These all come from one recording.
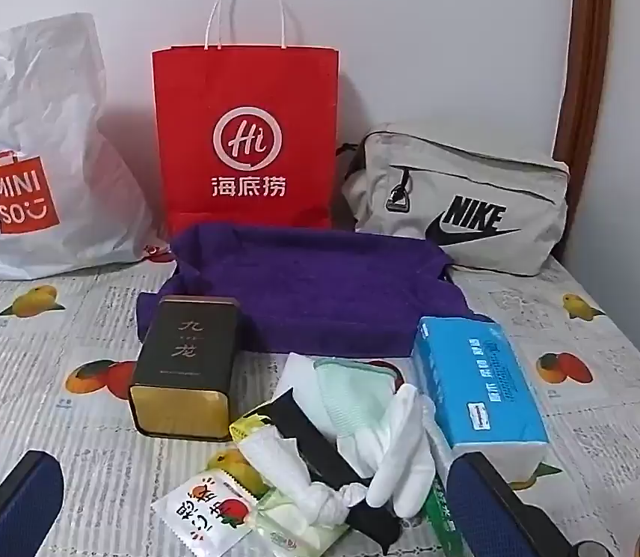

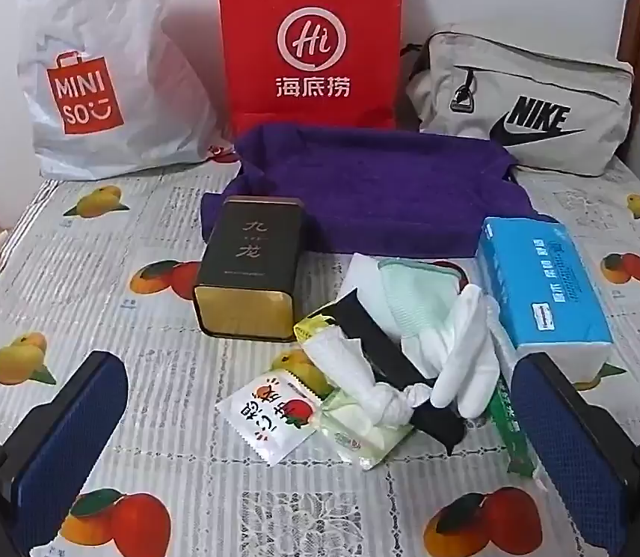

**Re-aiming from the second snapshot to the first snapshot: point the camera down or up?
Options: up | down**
up

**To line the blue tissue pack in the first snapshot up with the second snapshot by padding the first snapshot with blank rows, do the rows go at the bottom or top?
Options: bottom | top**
bottom

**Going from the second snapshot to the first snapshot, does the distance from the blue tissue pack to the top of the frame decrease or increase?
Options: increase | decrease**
increase

